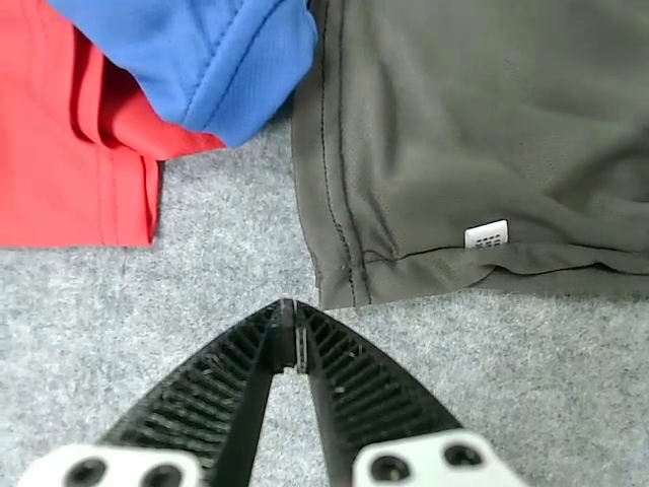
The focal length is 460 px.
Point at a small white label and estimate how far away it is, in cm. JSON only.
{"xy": [487, 233], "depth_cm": 18.6}
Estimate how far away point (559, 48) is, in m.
0.180
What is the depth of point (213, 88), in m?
0.146
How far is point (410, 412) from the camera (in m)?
0.087
